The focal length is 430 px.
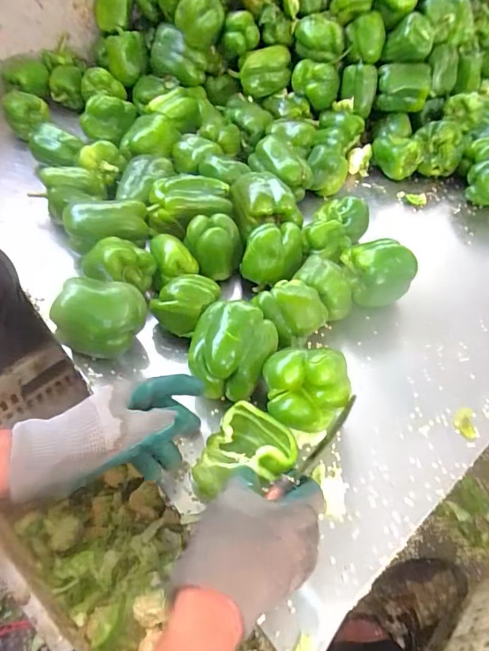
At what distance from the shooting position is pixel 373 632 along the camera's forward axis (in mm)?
610

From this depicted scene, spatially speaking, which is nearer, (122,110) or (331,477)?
(331,477)

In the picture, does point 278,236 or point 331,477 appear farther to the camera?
point 278,236

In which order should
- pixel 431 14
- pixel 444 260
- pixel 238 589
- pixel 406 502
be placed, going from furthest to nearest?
pixel 431 14, pixel 444 260, pixel 406 502, pixel 238 589

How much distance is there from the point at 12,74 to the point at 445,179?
894 millimetres

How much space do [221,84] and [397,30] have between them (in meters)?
0.375

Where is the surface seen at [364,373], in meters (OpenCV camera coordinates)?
(0.157, 0.063, 0.563)

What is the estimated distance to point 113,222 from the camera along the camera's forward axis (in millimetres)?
587

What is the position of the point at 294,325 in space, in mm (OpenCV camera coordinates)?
(61, 0, 525)

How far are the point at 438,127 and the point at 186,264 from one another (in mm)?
631

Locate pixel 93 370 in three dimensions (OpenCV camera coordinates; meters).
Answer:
(-0.181, 0.054, 0.514)

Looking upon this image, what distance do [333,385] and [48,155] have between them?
63.8cm

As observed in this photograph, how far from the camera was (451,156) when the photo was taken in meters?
0.885

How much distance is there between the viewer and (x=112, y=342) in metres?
0.497

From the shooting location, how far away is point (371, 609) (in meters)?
0.633

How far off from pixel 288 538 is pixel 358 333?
342 mm

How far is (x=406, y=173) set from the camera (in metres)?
0.887

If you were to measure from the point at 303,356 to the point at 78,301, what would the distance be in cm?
25.1

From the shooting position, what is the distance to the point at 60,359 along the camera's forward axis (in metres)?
0.642

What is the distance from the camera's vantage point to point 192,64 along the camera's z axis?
0.869 metres

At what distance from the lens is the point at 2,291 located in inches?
18.16

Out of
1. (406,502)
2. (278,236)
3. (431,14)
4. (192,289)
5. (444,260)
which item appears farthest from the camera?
(431,14)

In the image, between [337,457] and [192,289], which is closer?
[337,457]
